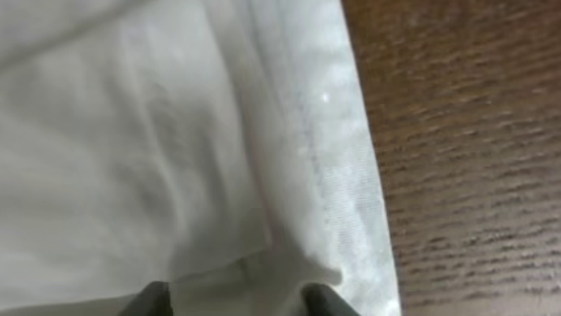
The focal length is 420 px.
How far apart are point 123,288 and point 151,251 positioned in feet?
0.05

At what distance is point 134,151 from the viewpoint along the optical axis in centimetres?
10.4

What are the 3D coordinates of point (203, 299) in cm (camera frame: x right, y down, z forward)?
(-2.0, 3.7, 10.8)

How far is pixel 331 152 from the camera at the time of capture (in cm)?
9.8

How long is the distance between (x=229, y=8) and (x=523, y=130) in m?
0.07

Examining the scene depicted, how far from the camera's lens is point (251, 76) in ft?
0.32

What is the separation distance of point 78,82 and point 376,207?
79 mm

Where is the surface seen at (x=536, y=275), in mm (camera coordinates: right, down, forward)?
(57, 26, 100)

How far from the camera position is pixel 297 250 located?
0.333 ft

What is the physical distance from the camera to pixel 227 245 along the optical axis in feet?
0.34

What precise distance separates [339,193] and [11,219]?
90 millimetres

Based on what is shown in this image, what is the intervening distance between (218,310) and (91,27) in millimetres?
78

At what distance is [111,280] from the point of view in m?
0.11

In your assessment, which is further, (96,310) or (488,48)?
(96,310)

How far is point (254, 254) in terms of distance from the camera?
0.10m

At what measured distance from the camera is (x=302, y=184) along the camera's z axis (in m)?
0.10

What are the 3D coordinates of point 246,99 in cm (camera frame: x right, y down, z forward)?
(-0.8, -1.4, 9.8)

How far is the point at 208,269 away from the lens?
10.7 centimetres

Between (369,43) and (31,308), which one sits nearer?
(369,43)

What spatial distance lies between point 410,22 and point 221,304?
0.08 m
